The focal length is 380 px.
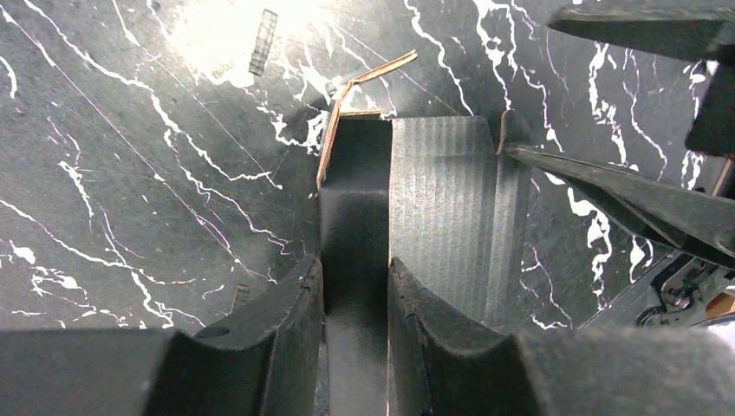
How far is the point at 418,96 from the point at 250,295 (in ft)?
0.49

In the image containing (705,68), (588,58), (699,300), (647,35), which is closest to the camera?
(647,35)

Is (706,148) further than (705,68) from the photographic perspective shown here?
No

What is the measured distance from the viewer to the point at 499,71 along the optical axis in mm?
225

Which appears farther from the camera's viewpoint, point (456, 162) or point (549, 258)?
point (549, 258)

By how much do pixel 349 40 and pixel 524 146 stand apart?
0.11m

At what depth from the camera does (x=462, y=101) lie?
0.22 m

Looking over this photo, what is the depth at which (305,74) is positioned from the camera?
0.625 feet

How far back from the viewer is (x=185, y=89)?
0.17 meters

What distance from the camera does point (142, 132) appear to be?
0.17 meters

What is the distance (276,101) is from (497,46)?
0.439 feet

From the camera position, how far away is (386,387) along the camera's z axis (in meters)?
0.14

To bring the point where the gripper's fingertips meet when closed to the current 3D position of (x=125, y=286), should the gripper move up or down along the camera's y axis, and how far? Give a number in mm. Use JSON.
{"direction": "down", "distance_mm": 21}

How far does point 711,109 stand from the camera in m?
0.16

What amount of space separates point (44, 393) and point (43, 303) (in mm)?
204

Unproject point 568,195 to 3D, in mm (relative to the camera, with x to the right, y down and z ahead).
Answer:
(151, -12, 272)

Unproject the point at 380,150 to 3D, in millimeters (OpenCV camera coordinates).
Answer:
(7, -22, 132)

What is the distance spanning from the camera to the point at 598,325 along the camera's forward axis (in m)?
0.32

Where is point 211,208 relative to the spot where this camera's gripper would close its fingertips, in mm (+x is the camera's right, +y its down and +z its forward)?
(-76, -19, 46)

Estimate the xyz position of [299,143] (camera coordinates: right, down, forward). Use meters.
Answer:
(-0.033, -0.036, 0.200)

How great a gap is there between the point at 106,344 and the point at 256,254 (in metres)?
0.18

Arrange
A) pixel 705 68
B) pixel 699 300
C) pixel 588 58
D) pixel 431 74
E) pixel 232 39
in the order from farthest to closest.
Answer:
pixel 699 300 → pixel 705 68 → pixel 588 58 → pixel 431 74 → pixel 232 39

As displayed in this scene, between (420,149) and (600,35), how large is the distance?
0.330 ft

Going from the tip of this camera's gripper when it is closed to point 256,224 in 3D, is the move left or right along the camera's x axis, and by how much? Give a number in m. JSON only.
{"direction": "left", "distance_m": 0.054}

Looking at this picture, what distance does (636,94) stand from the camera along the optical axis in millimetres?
265

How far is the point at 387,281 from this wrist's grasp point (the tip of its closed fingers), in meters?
0.03

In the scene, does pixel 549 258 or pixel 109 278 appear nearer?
pixel 109 278
